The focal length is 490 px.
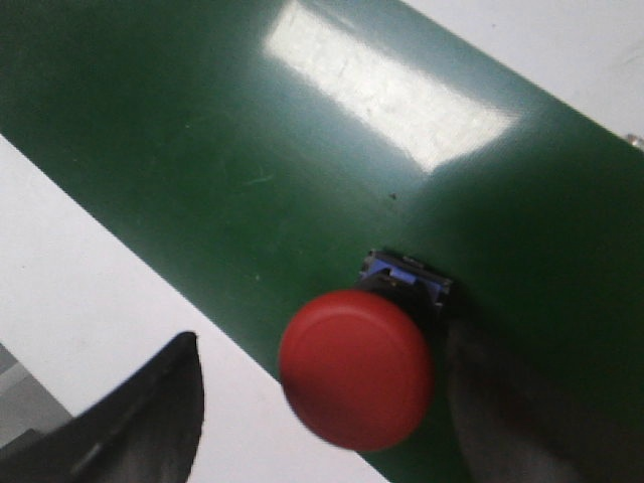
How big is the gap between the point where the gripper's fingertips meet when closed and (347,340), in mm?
7

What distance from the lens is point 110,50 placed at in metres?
0.220

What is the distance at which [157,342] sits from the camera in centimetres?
30.7

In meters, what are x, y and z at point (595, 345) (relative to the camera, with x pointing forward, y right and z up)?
(0.169, 0.093, -0.039)

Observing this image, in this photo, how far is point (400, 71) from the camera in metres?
0.181

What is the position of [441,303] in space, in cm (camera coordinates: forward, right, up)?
(17.9, 4.4, -2.6)

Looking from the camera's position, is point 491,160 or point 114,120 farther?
point 114,120

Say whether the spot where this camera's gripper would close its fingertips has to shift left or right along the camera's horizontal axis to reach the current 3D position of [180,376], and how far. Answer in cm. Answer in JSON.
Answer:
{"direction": "left", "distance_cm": 3.0}

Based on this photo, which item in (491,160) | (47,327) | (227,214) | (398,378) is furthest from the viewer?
(47,327)

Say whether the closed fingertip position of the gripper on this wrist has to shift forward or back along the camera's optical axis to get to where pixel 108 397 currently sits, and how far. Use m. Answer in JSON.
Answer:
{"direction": "back", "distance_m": 0.031}

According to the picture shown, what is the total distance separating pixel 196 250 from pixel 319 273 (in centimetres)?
5.6

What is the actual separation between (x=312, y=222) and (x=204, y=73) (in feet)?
0.252

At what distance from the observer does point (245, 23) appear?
0.199m

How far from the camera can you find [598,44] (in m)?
0.221

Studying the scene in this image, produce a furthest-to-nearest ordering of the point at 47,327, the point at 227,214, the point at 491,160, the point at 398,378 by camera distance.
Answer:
the point at 47,327 → the point at 227,214 → the point at 491,160 → the point at 398,378

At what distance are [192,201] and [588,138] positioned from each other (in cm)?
15.1

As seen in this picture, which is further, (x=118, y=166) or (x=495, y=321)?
(x=118, y=166)

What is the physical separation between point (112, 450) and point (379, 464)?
14.8cm

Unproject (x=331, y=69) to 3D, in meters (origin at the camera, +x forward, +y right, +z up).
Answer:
(0.189, 0.005, 0.061)

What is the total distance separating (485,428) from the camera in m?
0.093

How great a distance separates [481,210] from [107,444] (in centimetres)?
14.2

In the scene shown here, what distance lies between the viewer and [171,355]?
9.9cm

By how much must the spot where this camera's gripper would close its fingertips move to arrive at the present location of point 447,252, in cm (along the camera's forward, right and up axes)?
(6.4, 4.4, 2.4)

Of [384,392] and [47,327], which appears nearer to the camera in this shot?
[384,392]

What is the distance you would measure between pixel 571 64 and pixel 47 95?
0.239 metres

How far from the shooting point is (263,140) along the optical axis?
0.655ft

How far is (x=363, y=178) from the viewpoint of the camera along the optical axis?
188 mm
